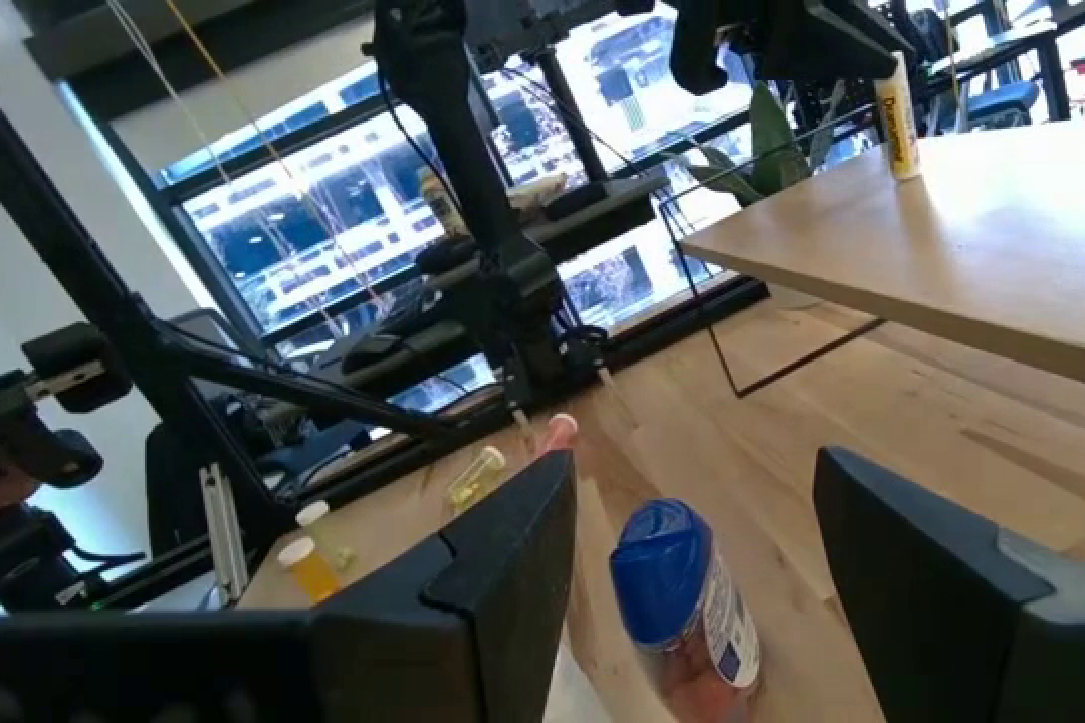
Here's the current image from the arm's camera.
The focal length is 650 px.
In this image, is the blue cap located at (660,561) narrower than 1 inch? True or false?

false

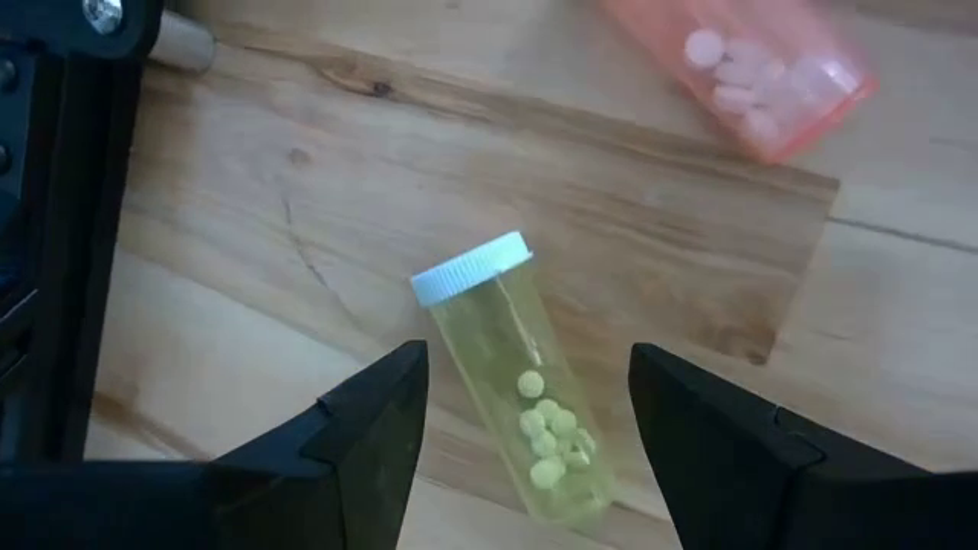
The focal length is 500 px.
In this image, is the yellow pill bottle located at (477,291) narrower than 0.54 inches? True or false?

false

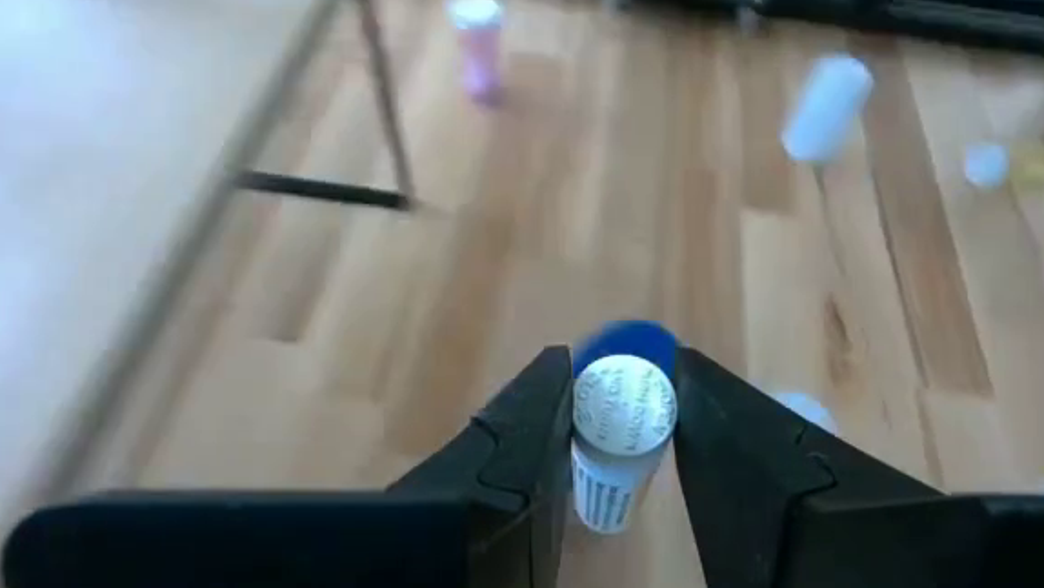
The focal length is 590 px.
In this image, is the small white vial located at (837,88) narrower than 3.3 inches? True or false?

true

